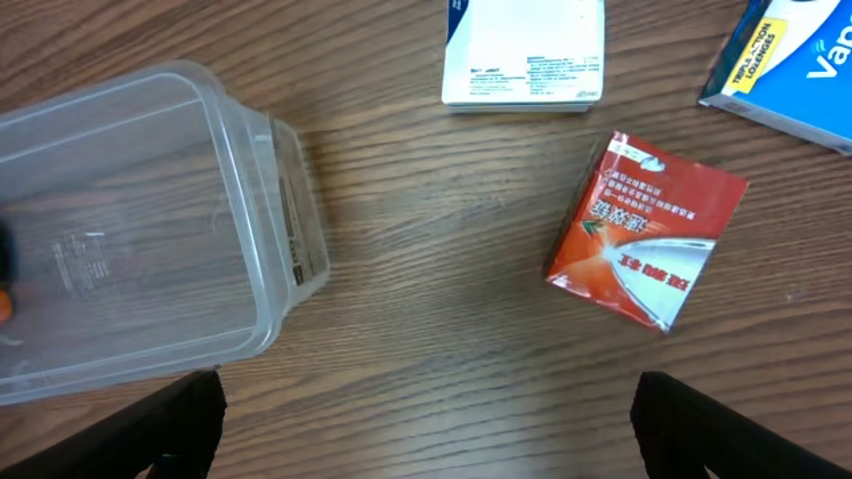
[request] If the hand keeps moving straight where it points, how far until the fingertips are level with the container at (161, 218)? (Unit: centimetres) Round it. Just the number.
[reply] 21
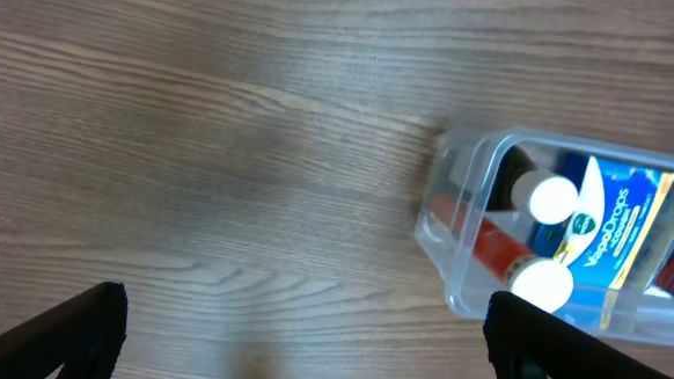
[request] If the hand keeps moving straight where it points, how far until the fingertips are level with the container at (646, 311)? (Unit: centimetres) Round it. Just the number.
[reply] 18
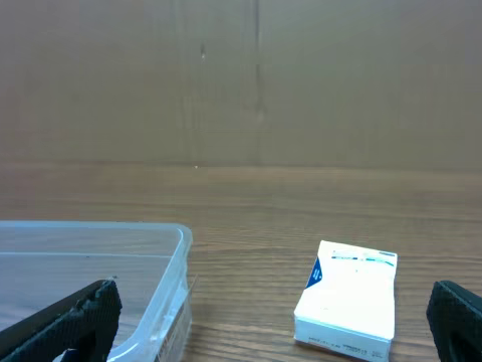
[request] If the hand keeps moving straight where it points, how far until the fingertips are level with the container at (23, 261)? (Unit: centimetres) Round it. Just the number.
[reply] 19
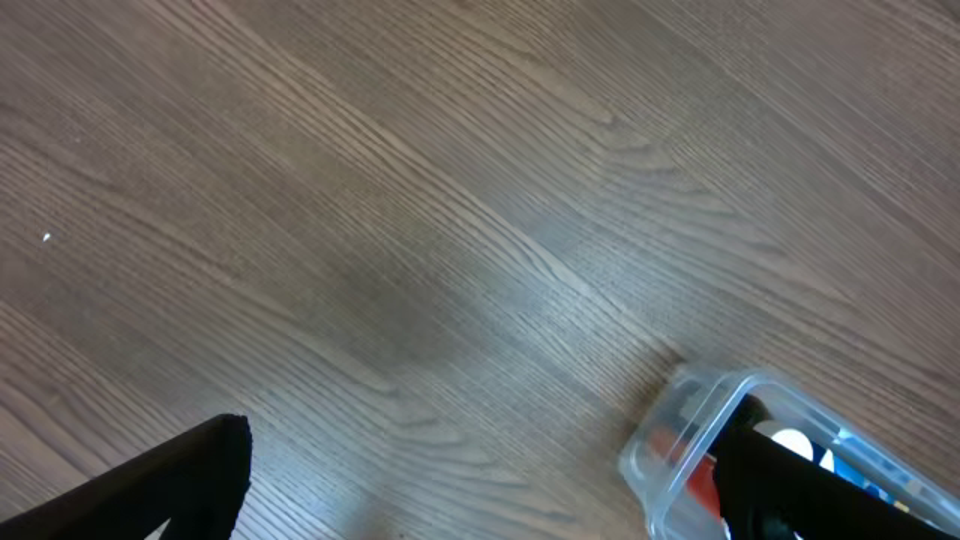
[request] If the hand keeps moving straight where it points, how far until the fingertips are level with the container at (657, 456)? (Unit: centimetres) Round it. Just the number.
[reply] 22
